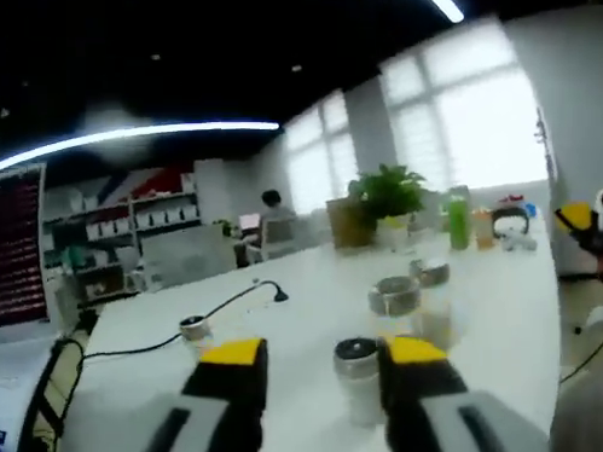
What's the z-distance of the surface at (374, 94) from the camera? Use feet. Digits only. 9.3
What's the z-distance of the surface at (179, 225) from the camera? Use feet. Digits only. 15.3
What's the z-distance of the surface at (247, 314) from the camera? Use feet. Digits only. 1.8
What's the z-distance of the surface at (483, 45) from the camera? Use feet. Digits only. 5.0
